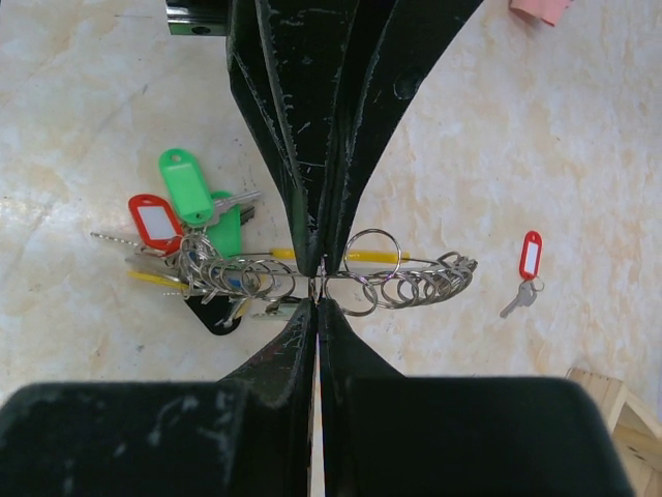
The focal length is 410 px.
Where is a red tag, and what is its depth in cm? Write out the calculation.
Pixel: (152, 214)
Endpoints: (141, 193), (171, 253)
Span in the image = √((171 − 141)² + (253 − 193)²) = 67 px
Real span ≈ 3.8 cm
Distance = focal length × real span / span in the image = 410 × 3.8 / 67 = 23.3 cm
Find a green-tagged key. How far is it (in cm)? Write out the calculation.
Pixel: (178, 165)
Endpoints: (172, 149), (200, 224)
Span in the image = √((200 − 172)² + (224 − 149)²) = 80 px
Real span ≈ 4.6 cm
Distance = focal length × real span / span in the image = 410 × 4.6 / 80 = 23.6 cm
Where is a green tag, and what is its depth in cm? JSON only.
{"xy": [223, 235], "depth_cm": 24.8}
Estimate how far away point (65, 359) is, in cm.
21.8
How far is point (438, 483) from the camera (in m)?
0.03
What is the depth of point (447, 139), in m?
0.34
